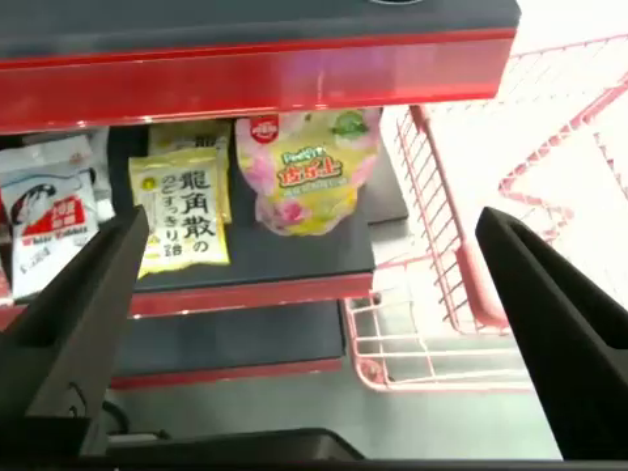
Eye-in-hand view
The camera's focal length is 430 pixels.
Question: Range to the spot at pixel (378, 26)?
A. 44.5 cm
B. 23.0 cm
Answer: B

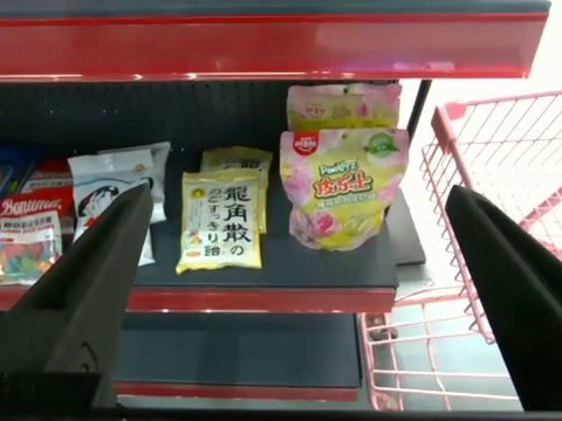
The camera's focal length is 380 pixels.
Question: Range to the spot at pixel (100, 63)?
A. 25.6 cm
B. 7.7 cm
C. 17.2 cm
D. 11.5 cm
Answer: A

